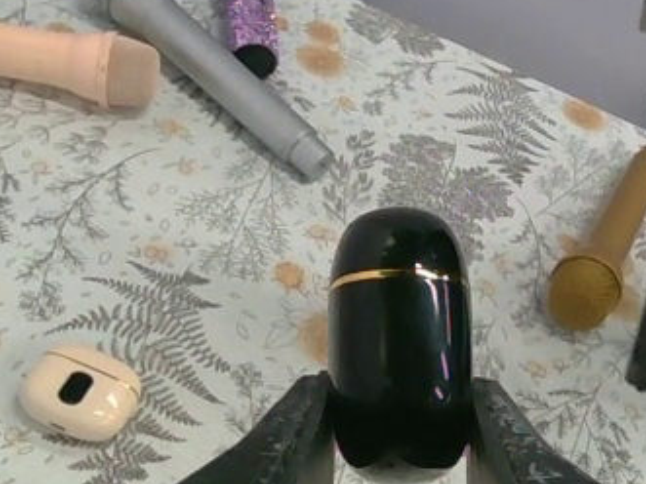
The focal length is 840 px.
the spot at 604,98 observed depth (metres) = 0.79
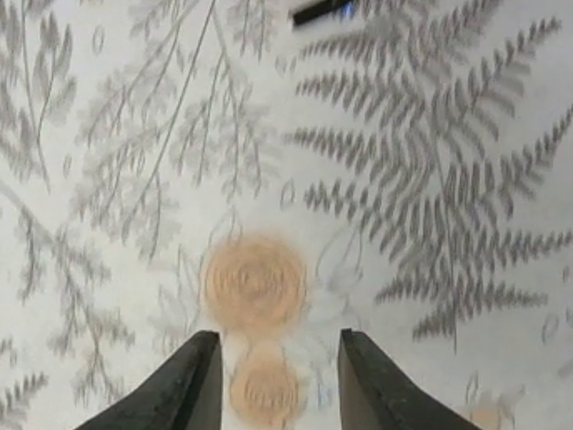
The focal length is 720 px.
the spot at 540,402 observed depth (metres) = 0.26
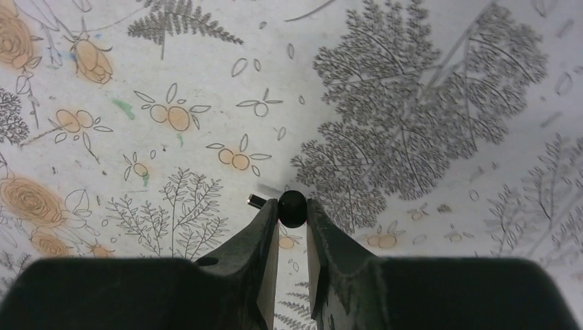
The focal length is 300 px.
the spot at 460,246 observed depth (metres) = 0.17
